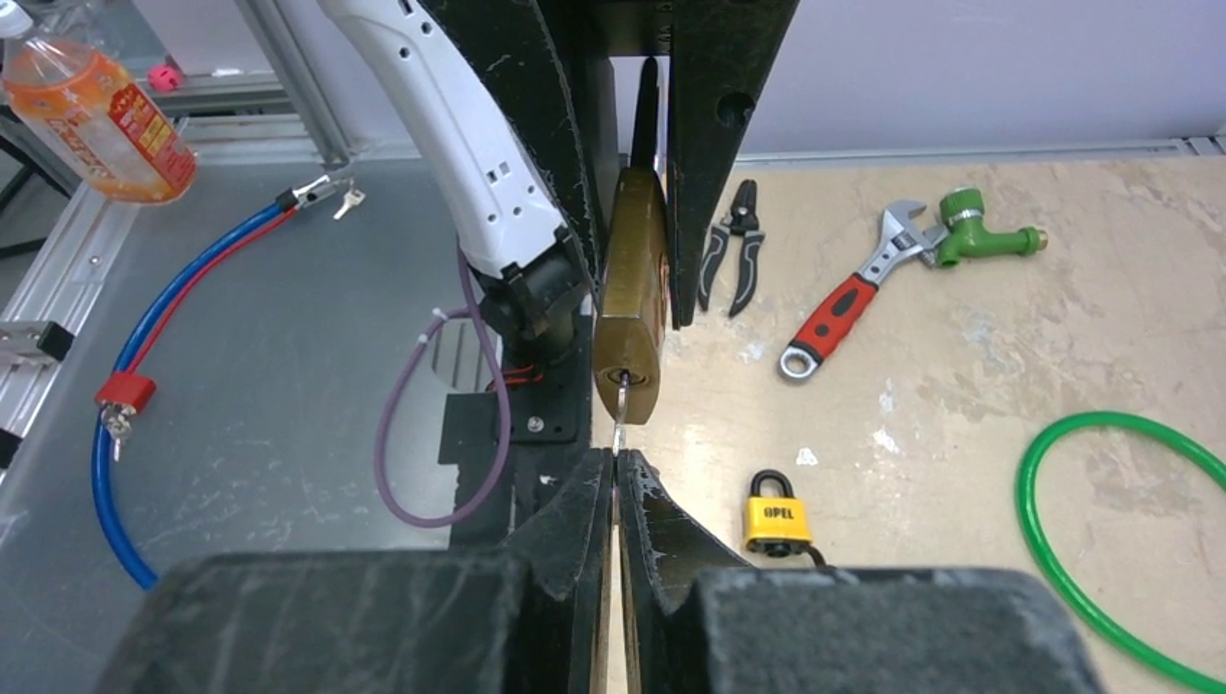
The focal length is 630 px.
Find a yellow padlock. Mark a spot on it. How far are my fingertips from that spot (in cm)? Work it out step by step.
Where the fingertips would meet: at (616, 467), depth ~ 14.8 cm
Yellow padlock: at (777, 521), depth ~ 46.9 cm
Ahead = object depth - fingertip depth = 46.9 - 14.8 = 32.1 cm
Right of the fingertips ~ 11.6 cm
Down from the fingertips ~ 9.8 cm
Total distance = sqrt(ahead**2 + right**2 + down**2) = sqrt(32.1**2 + 11.6**2 + 9.8**2) = 35.5 cm
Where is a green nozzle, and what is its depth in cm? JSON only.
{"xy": [972, 242], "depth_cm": 60.5}
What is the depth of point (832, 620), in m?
0.031
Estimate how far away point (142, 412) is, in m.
0.559
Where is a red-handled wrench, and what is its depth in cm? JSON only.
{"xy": [904, 242], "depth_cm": 61.9}
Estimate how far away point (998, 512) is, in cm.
49.3
